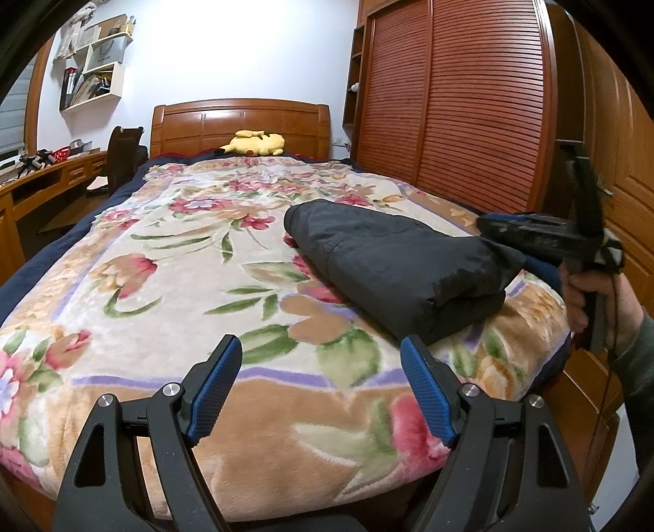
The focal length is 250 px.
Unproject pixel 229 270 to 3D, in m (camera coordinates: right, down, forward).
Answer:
(-0.149, -0.008, 0.392)

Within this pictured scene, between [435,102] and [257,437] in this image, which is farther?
[435,102]

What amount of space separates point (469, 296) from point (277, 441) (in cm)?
25.7

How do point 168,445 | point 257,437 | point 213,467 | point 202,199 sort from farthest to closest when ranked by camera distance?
1. point 202,199
2. point 257,437
3. point 213,467
4. point 168,445

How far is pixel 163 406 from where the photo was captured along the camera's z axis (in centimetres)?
6.4

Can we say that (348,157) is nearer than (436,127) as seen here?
No

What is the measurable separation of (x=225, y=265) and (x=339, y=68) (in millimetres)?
2199

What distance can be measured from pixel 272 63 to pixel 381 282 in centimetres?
212.8

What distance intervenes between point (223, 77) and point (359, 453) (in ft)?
7.295

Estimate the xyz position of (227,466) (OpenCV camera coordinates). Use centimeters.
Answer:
(-6.9, 13.9, 13.6)

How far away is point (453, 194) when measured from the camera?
1.001 m

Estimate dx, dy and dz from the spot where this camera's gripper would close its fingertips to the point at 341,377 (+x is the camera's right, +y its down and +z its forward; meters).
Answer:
(0.020, 0.062, 0.097)

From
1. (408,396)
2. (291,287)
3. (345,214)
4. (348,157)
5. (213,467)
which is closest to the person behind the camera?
(213,467)

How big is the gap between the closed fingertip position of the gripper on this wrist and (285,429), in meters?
0.100

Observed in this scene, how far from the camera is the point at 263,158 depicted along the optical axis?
1.501 m

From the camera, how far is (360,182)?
107.9 cm

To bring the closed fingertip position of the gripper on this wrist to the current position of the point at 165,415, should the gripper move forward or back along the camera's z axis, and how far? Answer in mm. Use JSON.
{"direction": "back", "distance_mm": 70}

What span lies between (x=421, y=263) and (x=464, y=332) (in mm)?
110

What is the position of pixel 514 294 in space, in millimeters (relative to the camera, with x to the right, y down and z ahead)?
(368, 37, 380)

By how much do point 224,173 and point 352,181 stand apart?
26.28 inches

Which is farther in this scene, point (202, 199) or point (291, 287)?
point (202, 199)

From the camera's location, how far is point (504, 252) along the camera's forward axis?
9.24 inches

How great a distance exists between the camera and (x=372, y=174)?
1.139 meters

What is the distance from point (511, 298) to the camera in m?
0.367

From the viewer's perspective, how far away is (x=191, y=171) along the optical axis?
1222mm

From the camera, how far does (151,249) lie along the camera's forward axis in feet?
1.384

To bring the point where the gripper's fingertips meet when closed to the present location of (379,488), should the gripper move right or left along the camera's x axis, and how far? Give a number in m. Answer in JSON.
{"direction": "right", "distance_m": 0.044}
